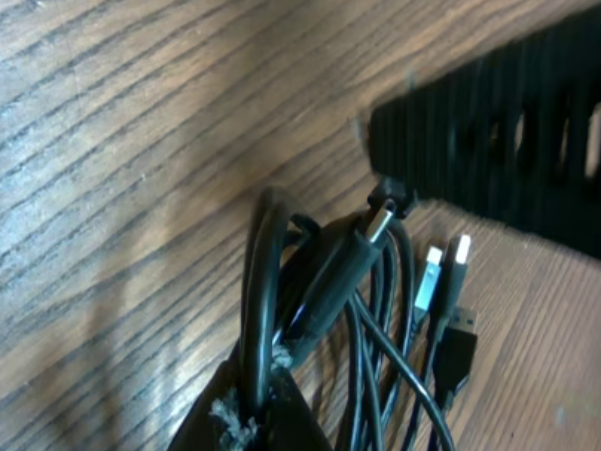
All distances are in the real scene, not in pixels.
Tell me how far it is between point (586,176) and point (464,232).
They're about 17 cm apart.
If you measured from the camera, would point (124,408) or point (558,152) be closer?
Point (558,152) sits closer.
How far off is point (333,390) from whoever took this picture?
The camera is 19 cm from point (333,390).
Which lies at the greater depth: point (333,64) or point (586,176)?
Point (333,64) is farther.
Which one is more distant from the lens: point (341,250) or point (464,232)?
Point (464,232) is further.
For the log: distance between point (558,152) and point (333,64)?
That's roughly 12 cm.
